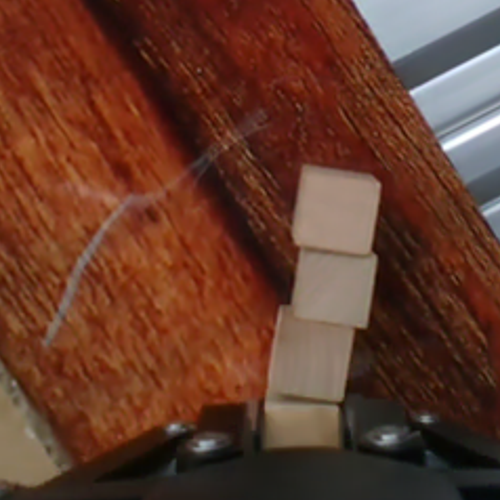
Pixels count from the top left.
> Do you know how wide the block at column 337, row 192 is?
2.0 centimetres.
